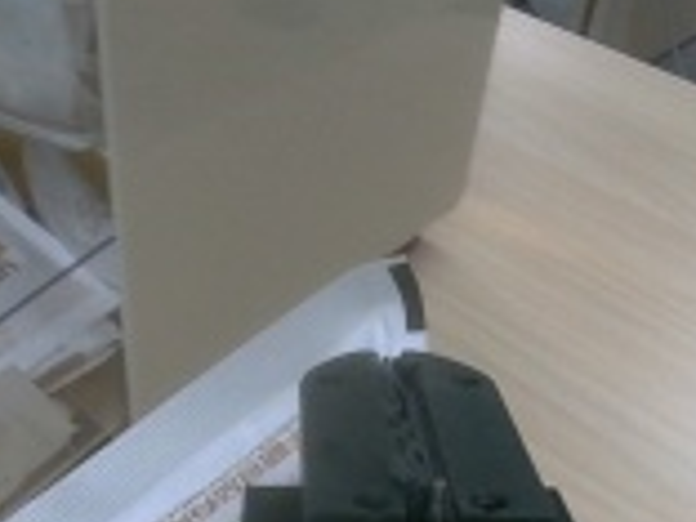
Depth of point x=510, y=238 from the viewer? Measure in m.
That's 0.368 metres.
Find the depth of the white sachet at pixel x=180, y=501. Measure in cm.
Close to 11.9 centimetres.
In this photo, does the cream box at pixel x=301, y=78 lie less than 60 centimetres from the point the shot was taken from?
yes
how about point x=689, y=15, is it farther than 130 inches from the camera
no
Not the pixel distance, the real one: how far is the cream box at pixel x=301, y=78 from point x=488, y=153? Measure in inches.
Just about 7.6 inches.
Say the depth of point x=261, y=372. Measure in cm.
About 13.8 centimetres from the camera.
